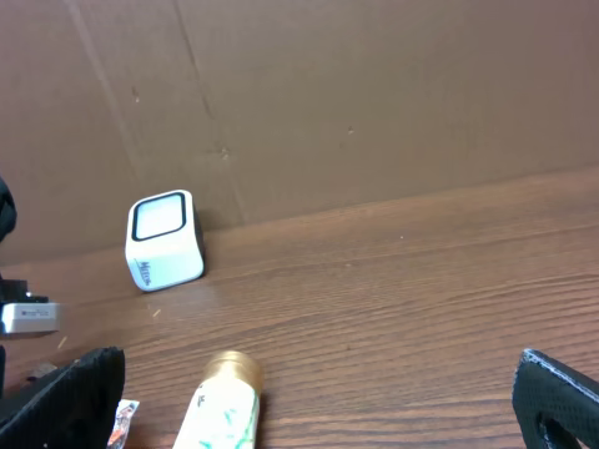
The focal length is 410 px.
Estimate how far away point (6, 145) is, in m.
0.63
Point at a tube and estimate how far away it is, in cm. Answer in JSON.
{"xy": [221, 419], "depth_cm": 26.6}
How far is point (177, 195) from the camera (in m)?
0.58
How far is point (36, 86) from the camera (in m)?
0.59
